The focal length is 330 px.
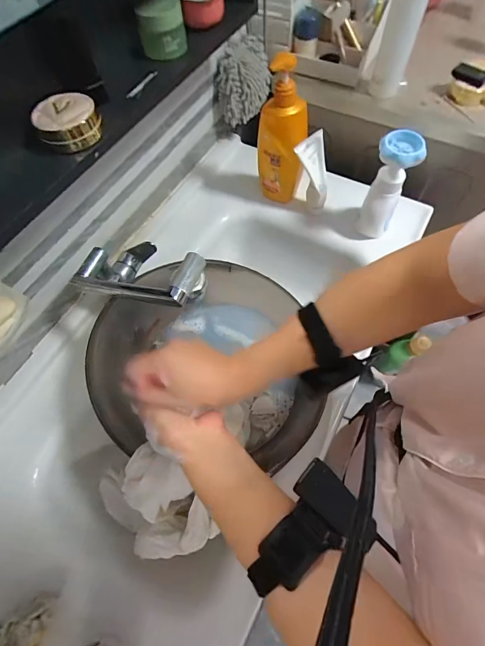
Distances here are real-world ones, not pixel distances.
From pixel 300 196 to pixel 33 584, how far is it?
2.711ft

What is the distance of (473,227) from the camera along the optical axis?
0.268m

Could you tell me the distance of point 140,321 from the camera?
643mm

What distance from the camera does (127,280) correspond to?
0.563 m

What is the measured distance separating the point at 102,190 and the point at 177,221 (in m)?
0.180

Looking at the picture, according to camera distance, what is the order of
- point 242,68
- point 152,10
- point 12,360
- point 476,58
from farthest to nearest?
1. point 476,58
2. point 242,68
3. point 12,360
4. point 152,10

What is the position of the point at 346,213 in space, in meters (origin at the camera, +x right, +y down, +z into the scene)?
(0.215, -0.226, 0.693)

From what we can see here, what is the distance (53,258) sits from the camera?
1.713 feet

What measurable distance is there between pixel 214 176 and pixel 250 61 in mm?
220

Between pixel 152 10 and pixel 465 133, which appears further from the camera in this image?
pixel 465 133

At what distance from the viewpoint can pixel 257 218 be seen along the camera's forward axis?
0.718m

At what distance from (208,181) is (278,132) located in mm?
218

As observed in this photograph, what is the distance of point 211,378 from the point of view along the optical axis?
1.104 ft

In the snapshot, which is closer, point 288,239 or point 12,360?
point 12,360

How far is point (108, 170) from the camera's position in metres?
0.540

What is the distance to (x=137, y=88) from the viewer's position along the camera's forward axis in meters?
0.442

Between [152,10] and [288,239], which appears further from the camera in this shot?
[288,239]

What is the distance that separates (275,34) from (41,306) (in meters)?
0.688

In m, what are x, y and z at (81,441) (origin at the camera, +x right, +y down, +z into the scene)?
(-0.280, 0.206, 0.581)

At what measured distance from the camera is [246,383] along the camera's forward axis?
33.9 centimetres

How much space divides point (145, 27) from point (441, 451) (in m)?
0.598

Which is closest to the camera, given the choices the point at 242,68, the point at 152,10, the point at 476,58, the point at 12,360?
the point at 152,10

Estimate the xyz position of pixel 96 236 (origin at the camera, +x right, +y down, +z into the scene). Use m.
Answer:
(-0.254, -0.151, 0.582)
